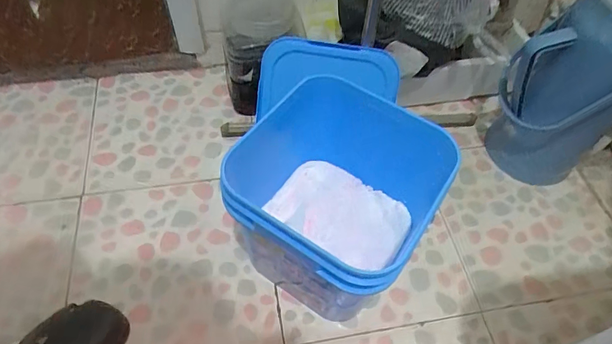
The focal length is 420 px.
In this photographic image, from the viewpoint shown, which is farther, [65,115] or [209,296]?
[65,115]

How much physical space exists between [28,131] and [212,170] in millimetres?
392

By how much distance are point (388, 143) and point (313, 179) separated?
14.1cm

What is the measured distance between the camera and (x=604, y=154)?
83.5 cm

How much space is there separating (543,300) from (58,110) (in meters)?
0.949

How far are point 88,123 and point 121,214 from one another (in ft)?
0.796

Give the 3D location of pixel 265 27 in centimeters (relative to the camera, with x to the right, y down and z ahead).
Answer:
(-7.4, -26.6, 77.1)

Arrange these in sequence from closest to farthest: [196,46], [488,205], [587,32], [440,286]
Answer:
[587,32] < [440,286] < [488,205] < [196,46]

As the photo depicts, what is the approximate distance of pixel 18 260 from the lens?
66.6 cm

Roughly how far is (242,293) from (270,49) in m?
0.394

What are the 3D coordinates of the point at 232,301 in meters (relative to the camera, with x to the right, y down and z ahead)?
(-0.112, 0.196, 0.634)

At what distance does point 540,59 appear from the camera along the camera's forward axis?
24.33 inches

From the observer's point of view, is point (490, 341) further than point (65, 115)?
No

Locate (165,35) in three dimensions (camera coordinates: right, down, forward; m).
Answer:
(-0.328, -0.319, 0.974)

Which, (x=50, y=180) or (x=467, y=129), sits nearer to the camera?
(x=50, y=180)

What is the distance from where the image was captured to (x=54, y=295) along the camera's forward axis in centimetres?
62.5

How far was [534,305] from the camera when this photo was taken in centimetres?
65.3

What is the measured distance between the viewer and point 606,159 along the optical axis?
834 millimetres

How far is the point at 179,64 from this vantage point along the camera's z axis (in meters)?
0.954

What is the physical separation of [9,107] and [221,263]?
593mm

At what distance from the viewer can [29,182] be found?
30.41 inches

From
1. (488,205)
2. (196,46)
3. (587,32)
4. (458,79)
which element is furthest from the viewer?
(196,46)

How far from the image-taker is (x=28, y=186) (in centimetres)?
76.6
